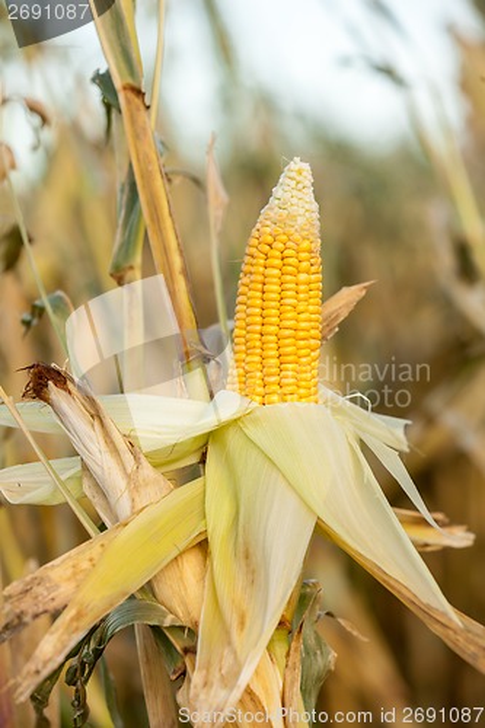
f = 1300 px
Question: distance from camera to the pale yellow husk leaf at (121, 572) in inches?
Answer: 26.3 in

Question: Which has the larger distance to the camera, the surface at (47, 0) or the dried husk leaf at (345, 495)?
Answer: The surface at (47, 0)

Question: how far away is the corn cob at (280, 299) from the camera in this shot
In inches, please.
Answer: 28.9 in

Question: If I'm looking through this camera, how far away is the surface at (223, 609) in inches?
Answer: 26.6 in

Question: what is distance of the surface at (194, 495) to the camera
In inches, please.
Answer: 28.0 in

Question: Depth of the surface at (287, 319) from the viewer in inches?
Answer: 29.1 in

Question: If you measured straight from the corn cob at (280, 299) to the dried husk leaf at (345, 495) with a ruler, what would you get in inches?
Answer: 4.6 in

